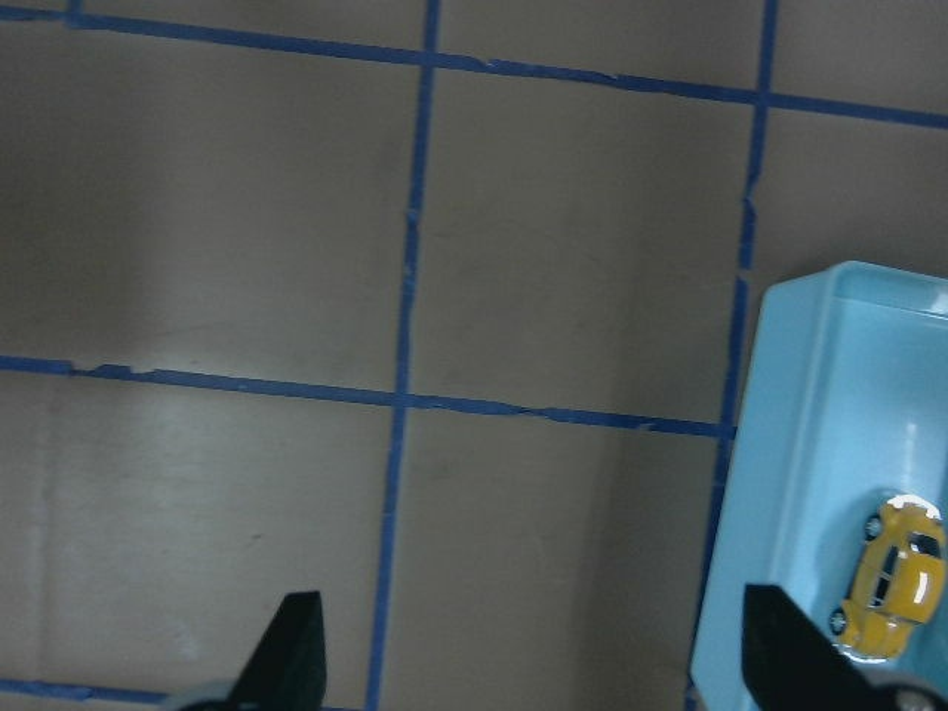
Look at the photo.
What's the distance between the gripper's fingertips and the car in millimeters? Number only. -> 428
